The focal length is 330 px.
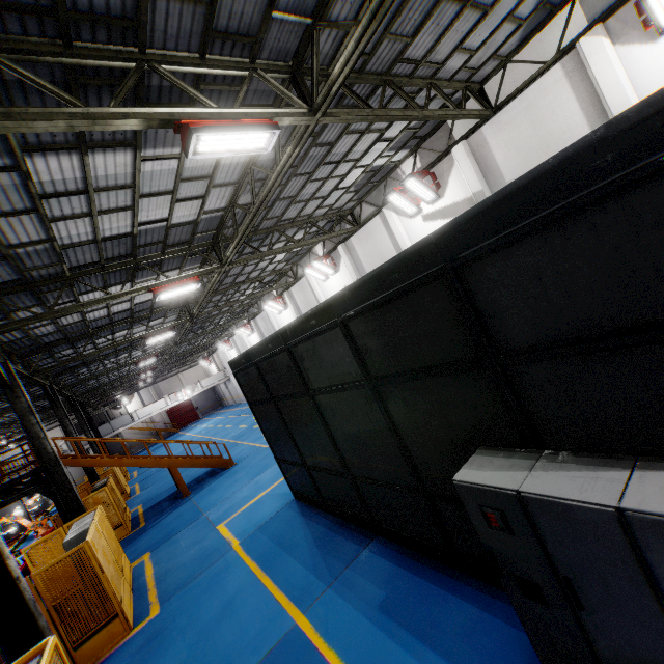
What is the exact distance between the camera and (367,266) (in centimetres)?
1777

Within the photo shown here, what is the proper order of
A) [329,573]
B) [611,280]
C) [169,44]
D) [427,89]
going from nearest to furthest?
1. [611,280]
2. [169,44]
3. [329,573]
4. [427,89]

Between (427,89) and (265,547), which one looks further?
(427,89)

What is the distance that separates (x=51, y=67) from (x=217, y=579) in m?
10.1

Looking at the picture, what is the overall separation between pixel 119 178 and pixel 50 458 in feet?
33.5

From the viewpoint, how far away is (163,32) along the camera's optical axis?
195 inches

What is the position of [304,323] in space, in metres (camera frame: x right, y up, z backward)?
(-0.47, 0.15, -5.65)

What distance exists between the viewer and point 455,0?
6.91 metres

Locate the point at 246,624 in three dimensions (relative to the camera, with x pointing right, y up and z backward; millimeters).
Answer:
(-1542, -5261, -5980)

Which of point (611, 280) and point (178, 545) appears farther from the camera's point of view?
point (178, 545)

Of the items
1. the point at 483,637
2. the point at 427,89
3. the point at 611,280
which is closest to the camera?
the point at 611,280

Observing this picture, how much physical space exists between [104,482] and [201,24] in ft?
59.1

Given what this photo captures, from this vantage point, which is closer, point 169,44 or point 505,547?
point 505,547

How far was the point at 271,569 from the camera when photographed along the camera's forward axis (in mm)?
7180

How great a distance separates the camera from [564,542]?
264 centimetres

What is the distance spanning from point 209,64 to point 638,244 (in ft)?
21.7

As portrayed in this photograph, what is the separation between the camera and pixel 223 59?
19.0 feet

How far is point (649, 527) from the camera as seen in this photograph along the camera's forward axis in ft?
6.97

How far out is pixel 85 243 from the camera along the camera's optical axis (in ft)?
29.8

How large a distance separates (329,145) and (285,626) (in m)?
11.5

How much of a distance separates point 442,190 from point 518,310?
11.9 metres

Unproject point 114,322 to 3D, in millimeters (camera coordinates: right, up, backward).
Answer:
(-11007, 499, -16812)

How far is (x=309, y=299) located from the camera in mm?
23203
